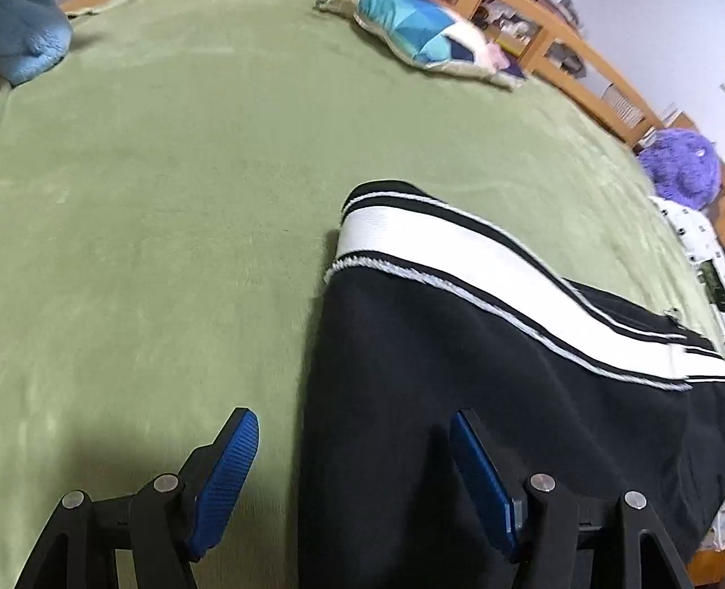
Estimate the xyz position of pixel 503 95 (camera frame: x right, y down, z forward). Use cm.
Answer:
(28.1, -40.6, 57.0)

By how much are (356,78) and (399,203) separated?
0.288 metres

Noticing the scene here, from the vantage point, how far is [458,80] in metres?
0.501

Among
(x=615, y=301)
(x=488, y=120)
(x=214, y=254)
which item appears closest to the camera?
(x=214, y=254)

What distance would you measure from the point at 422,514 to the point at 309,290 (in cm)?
11.5

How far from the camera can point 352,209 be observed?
165 mm

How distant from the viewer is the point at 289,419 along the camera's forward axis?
13.3 cm

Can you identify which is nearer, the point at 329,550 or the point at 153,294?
the point at 329,550

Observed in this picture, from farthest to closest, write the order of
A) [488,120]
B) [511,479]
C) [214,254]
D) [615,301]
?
[488,120] → [615,301] → [214,254] → [511,479]

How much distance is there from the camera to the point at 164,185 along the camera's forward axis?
178mm

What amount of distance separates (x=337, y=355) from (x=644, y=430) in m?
0.187

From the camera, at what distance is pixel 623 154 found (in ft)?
3.147

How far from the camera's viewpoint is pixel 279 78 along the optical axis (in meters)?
0.297

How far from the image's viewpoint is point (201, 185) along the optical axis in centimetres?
18.7

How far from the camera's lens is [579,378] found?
158 millimetres

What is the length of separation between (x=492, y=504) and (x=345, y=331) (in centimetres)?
8.8

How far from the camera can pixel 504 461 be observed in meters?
0.080

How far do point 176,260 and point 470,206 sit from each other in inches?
8.75

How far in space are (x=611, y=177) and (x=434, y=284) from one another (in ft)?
2.561

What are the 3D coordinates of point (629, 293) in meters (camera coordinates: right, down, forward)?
(0.326, -0.010, 0.331)

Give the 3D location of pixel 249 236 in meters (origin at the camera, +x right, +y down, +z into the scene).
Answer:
(-0.061, -0.032, 0.178)

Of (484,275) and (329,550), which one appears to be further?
(484,275)

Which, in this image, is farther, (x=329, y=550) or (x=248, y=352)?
(x=248, y=352)
